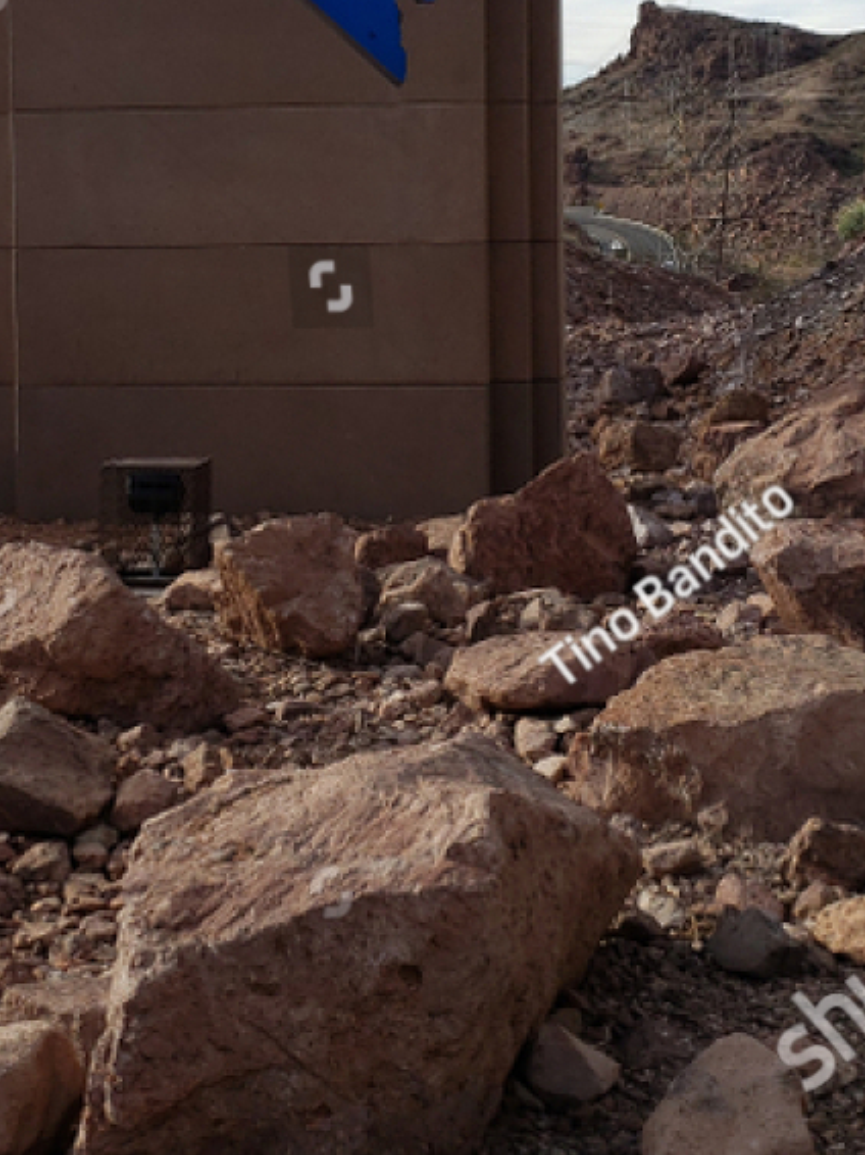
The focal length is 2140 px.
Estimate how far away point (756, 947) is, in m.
3.75
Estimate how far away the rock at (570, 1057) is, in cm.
331.0
